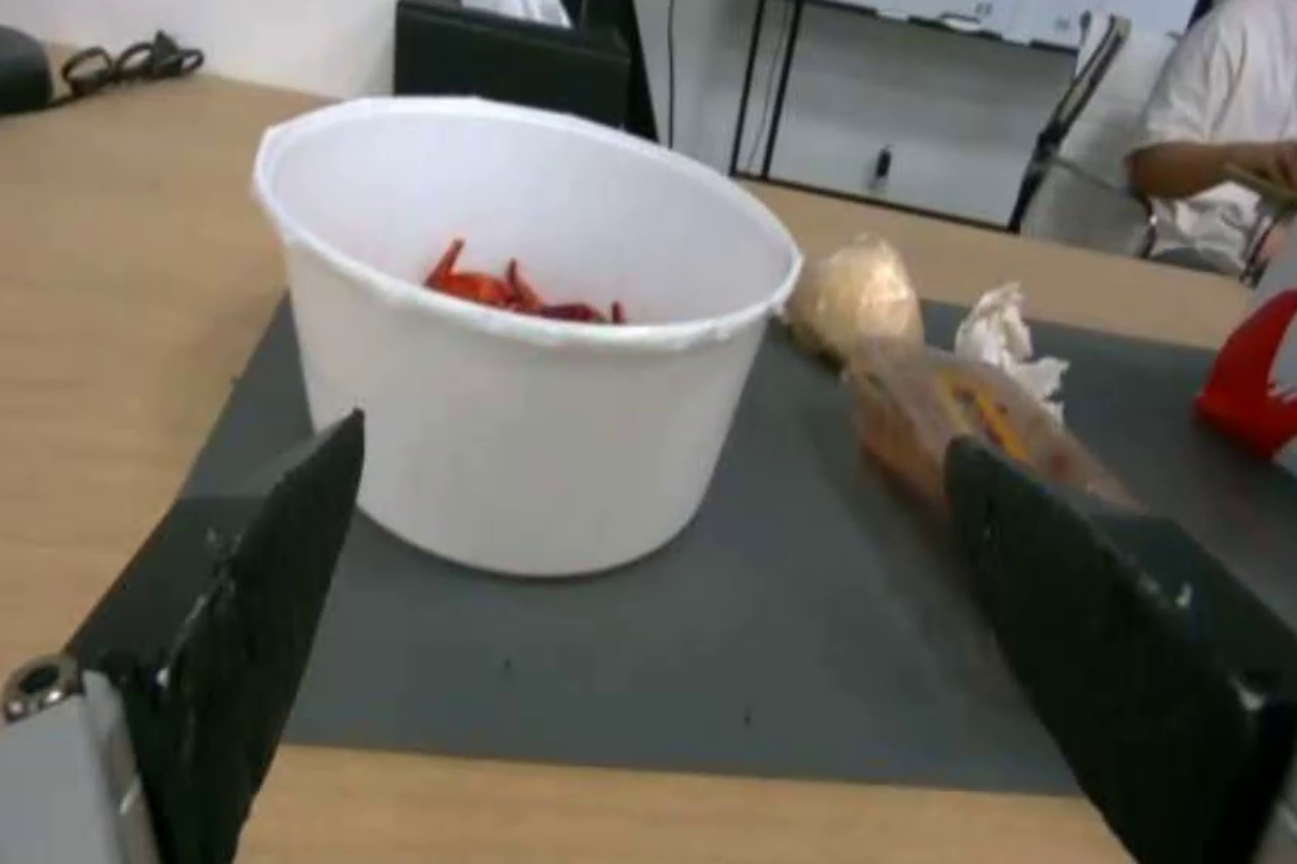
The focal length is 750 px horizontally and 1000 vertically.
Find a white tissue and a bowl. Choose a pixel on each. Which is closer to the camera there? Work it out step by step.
White tissue: at (993, 336), depth ~ 50.8 cm
Bowl: at (540, 447), depth ~ 25.3 cm
Compare the depths: 25.3 < 50.8
Answer: bowl
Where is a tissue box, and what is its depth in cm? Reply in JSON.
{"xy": [1271, 385], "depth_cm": 50.5}
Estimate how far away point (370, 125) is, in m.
0.36
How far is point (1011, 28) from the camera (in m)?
2.85
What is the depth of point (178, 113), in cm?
60.9
